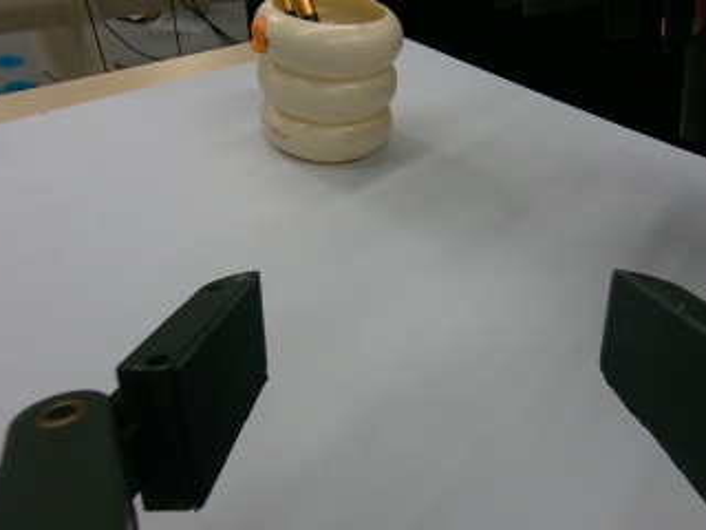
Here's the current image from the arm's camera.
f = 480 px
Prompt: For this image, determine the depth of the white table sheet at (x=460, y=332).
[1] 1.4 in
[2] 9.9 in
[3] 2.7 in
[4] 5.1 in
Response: 2

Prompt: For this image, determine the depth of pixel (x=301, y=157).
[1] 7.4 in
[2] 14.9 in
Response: 2

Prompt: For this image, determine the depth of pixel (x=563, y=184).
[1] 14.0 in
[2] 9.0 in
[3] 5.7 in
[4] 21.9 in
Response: 1

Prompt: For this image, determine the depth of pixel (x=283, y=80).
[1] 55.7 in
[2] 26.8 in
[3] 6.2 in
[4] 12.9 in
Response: 4

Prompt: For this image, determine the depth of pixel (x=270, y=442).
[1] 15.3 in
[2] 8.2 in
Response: 2

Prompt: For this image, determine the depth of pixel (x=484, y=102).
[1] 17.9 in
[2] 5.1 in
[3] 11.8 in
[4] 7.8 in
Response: 1

